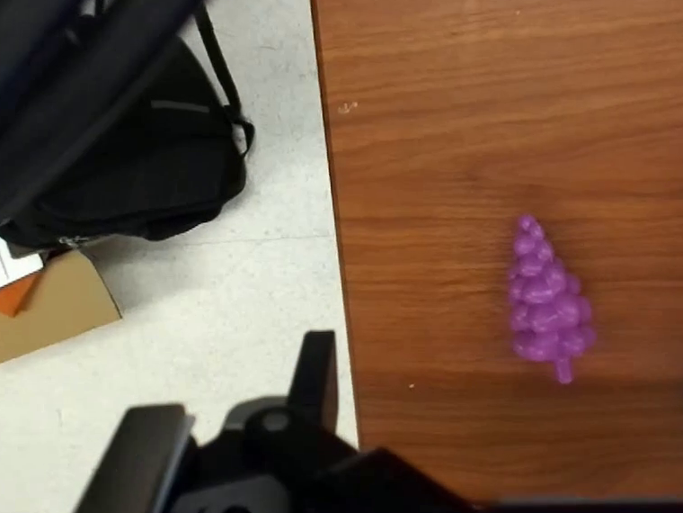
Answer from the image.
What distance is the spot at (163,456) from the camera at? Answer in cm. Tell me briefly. Looking through the camera, the spot at (163,456) is about 10.5 cm away.
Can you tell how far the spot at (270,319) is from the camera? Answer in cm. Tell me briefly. The camera sees the spot at (270,319) at a depth of 126.5 cm.
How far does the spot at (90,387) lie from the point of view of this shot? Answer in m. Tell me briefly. Looking through the camera, the spot at (90,387) is about 1.441 m away.
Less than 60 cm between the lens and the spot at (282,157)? no
